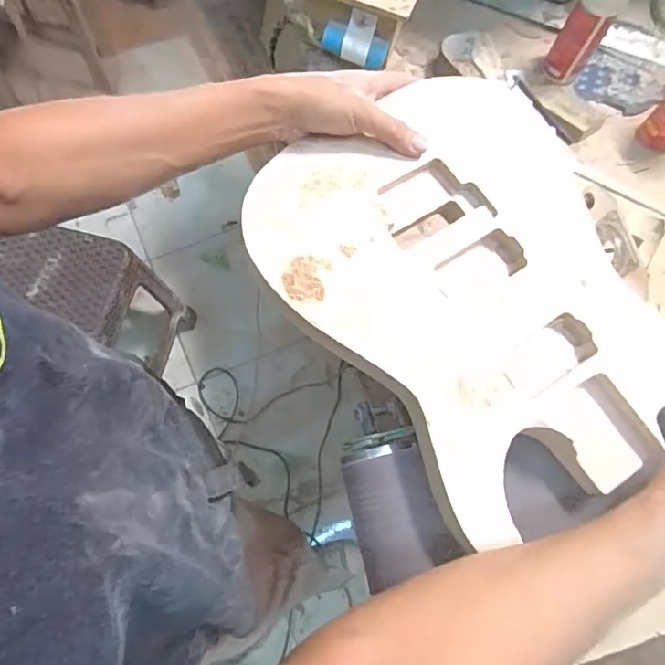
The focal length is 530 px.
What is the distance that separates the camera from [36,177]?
1.199 ft

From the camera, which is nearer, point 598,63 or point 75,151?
point 75,151

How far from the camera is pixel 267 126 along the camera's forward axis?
430 millimetres

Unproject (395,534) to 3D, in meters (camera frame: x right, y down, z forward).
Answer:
(0.047, 0.154, 0.415)

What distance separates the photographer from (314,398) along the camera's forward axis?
138.9 cm

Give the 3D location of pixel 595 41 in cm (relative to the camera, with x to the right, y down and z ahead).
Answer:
(42.4, -47.5, 84.8)

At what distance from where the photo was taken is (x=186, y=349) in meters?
1.42

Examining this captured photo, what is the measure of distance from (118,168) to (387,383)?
269 mm

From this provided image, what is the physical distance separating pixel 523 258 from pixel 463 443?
165 mm

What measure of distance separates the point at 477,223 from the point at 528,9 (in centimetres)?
74.5

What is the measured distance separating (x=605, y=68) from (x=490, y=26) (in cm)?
21.6

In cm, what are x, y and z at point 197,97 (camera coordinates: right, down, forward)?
(-10.7, -18.6, 40.0)

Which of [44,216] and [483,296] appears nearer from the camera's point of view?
[44,216]

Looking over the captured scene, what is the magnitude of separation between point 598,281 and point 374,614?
1.033ft

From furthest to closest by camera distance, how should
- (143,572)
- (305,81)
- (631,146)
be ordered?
(631,146), (305,81), (143,572)

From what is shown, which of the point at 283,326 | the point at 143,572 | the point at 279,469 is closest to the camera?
the point at 143,572

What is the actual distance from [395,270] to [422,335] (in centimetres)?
5.7

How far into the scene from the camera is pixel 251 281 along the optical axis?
1.54 m

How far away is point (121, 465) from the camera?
34.6 centimetres

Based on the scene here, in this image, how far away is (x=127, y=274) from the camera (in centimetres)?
101.7

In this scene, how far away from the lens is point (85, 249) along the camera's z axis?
3.286 feet

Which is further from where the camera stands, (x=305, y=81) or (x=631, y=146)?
(x=631, y=146)

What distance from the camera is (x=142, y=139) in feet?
1.29
